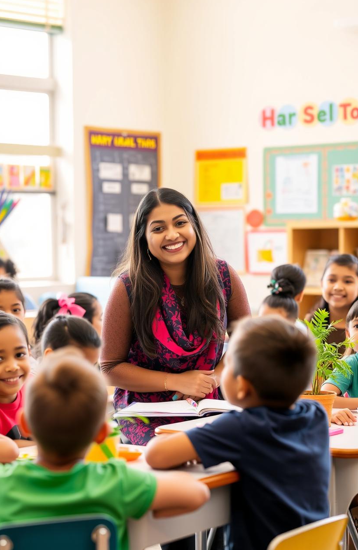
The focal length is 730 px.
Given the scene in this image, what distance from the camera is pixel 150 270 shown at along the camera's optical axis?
2393 mm

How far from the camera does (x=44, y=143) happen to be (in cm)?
611

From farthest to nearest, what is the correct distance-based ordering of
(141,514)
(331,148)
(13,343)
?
(331,148)
(13,343)
(141,514)

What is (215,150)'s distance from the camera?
6.21 metres

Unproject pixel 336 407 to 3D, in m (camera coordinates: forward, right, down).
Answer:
(2.31, 0.50, 0.42)

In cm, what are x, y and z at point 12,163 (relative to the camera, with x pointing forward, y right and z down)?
(586, -134, -90)

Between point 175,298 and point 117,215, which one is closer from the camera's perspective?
point 175,298

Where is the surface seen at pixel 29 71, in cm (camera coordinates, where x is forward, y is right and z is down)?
(599, -124, -169)

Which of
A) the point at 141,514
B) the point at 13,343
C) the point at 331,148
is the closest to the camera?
the point at 141,514

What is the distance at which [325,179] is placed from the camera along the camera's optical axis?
5624mm

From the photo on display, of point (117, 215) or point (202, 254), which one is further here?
point (117, 215)

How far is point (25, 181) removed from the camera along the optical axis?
5.94 meters

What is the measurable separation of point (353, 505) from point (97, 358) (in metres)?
1.04

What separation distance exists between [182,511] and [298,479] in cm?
27

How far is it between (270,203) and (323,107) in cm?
87

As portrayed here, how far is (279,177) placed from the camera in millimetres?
5862

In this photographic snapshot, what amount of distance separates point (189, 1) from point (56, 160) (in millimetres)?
1815

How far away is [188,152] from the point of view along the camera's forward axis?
642cm

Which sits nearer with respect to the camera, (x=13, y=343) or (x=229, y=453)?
(x=229, y=453)

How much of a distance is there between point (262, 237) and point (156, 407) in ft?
13.2

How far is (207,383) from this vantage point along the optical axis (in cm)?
221

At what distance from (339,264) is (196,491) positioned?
2403 millimetres

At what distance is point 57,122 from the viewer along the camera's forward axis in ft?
20.1
